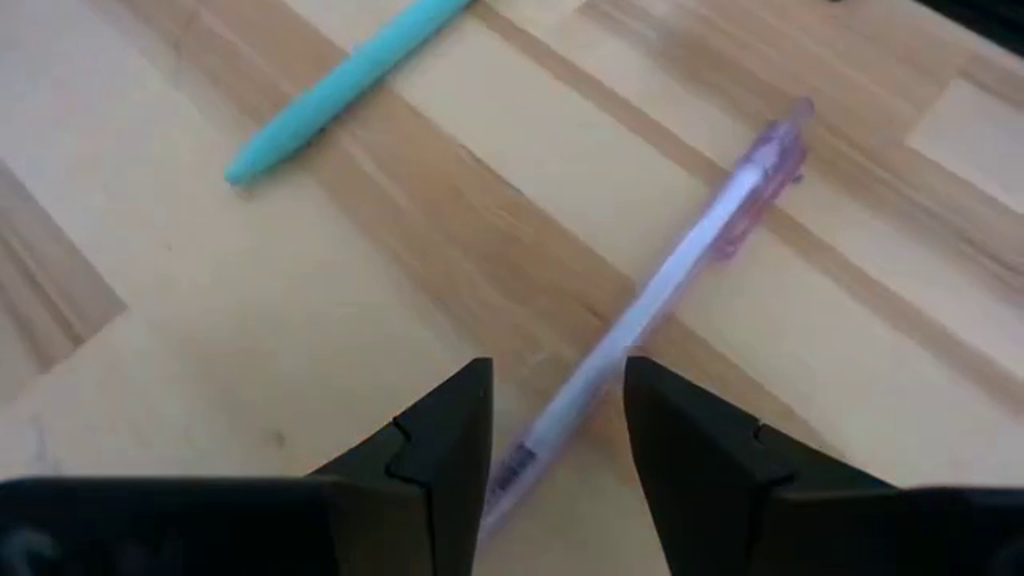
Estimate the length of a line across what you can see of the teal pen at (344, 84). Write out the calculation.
Physical span ≈ 1.0 cm
Edges: (331, 69), (358, 100)
Span in the image = √((358 − 331)² + (100 − 69)²) = 41 px
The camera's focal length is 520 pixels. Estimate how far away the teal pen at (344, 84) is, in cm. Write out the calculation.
Distance = focal length × physical span / span in the image = 520 × 1.0 / 41 = 12.7 cm
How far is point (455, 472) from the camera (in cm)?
6.8
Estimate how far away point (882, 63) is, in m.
0.145
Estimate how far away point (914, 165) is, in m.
0.132
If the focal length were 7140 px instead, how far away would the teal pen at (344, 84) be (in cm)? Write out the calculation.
Distance = focal length × physical span / span in the image = 7140 × 1.0 / 41 = 174.1 cm
